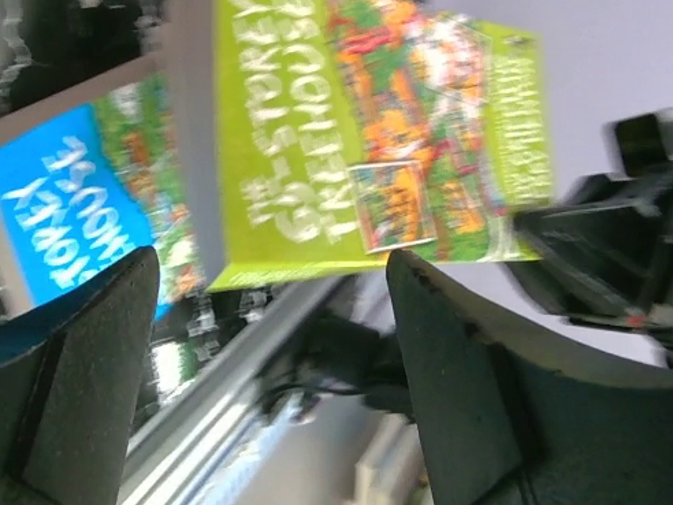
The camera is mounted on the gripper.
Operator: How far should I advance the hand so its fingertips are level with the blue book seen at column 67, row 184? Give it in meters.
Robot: Still 0.059 m.
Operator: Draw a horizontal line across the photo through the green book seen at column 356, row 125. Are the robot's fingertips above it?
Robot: No.
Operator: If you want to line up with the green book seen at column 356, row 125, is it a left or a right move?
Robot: For the green book seen at column 356, row 125, it's right.
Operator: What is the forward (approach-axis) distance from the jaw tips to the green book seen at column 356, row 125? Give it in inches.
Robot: About 3.7 in along the axis.
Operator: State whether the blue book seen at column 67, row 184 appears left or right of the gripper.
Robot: Left, judging by the image.
